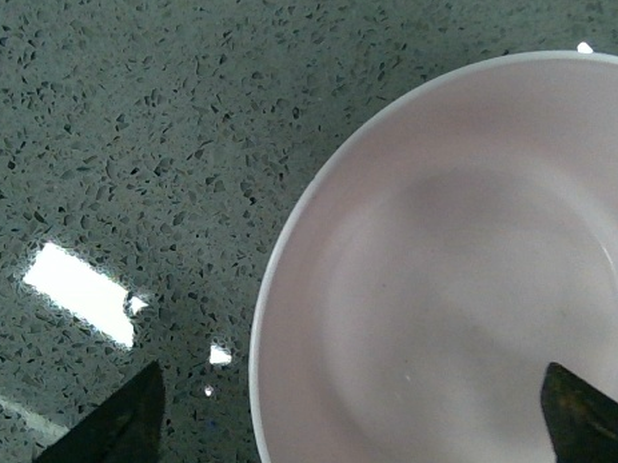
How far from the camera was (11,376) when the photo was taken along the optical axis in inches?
5.19

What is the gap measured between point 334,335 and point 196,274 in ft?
0.13

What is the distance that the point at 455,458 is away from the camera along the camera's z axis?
0.457ft

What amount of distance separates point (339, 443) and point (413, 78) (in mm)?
97

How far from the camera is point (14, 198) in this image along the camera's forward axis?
134 millimetres

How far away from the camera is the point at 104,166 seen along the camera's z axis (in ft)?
0.45

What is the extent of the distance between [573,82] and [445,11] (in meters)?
0.06

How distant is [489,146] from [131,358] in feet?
0.35

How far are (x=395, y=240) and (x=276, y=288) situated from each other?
0.157 ft

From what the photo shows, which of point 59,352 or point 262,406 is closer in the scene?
point 262,406

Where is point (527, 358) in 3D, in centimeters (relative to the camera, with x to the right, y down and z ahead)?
(5.9, 3.4, 14.2)

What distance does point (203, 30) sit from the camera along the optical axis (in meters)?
0.14

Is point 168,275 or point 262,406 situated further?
point 168,275

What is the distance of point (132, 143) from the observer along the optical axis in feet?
0.45

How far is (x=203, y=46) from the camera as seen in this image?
0.456 ft

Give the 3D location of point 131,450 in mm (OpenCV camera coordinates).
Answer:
(-28, 35, 82)

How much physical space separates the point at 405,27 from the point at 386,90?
0.058 ft

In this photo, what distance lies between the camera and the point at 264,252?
13.8 centimetres

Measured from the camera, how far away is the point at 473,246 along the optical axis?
0.14 metres

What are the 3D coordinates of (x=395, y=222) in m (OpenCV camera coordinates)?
(0.023, -0.002, 0.140)

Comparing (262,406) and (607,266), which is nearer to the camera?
(262,406)
